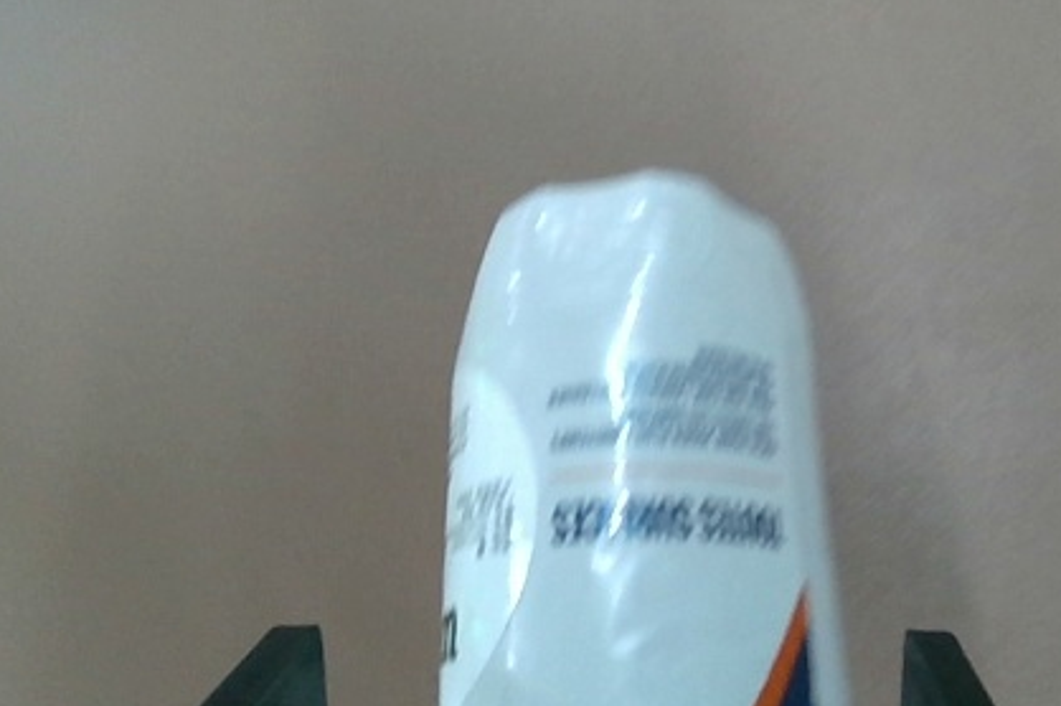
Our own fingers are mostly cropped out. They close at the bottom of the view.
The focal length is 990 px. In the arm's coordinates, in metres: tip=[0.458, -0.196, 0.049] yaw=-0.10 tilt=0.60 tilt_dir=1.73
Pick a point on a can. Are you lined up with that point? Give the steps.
Can: at (643, 534)
Spot straight below the gripper: (613, 687)
Offset right in the image ≈ 0.010 m
Offset up in the image ≈ 0.019 m
Image right, in the arm's axes = (cos(yaw), sin(yaw)) = (cos(-0.10), sin(-0.10)) = (0.995, -0.100)
Image up, in the arm's axes = (-sin(yaw), cos(yaw)) = (0.100, 0.995)
Move = offset right × image right + offset up × image up = 0.010 × (0.995, -0.100) + 0.019 × (0.100, 0.995) = (0.012, 0.018) m
New position = tip + move = (0.458, -0.196) + (0.012, 0.018) = (0.470, -0.178) m
Distance to move = √(0.012² + 0.018²) = 0.022 m
Lined up (within 0.02 m)? 0.022 ≥ 0.02, so no
